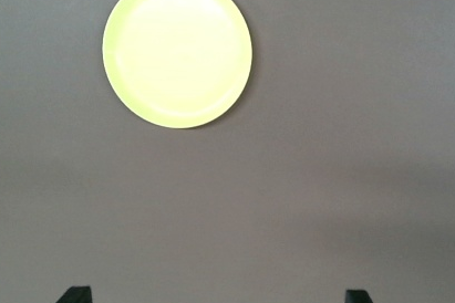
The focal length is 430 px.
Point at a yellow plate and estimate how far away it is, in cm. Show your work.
Position in the image: (176, 48)
Endpoints: (103, 51), (250, 51)
Size in the image = 250 − 103 = 147 px
Actual size ≈ 18.0 cm
Depth = focal length × actual size / size in the image = 430 × 18.0 / 147 = 52.7 cm
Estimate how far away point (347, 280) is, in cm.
57.8
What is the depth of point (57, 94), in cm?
55.2
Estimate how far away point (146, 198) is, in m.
0.572
